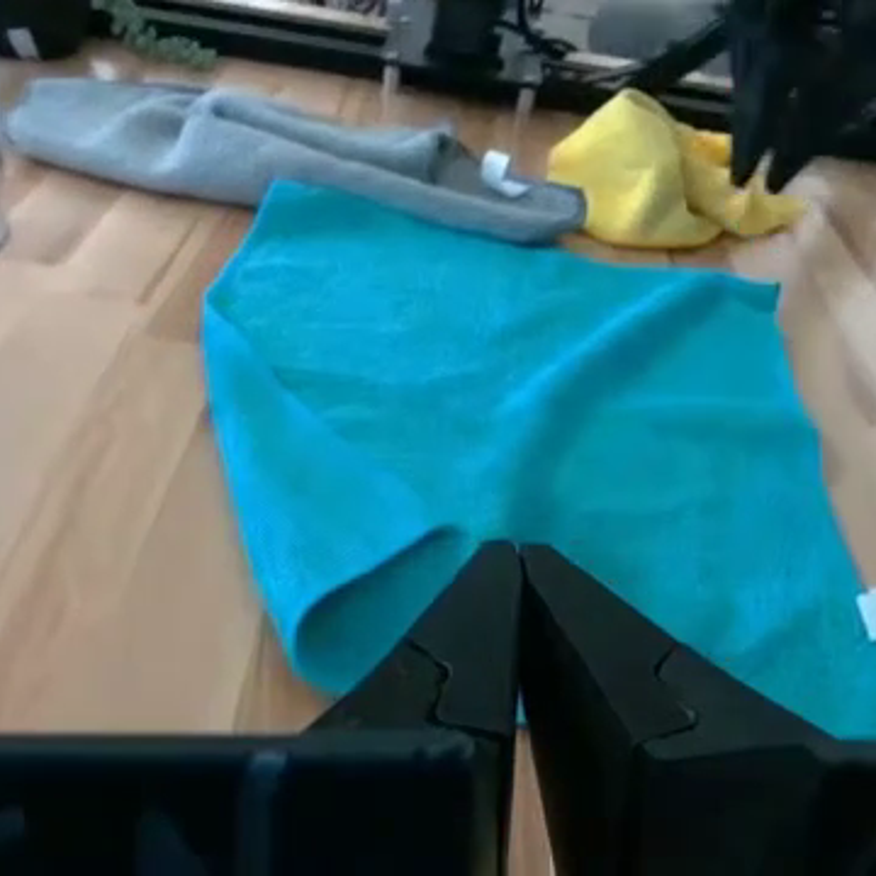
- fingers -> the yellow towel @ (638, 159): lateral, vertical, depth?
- right: 3.9 in; up: 2.2 in; forward: 16.3 in
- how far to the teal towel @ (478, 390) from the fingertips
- ~9.5 in
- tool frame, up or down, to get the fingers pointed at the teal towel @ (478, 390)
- down
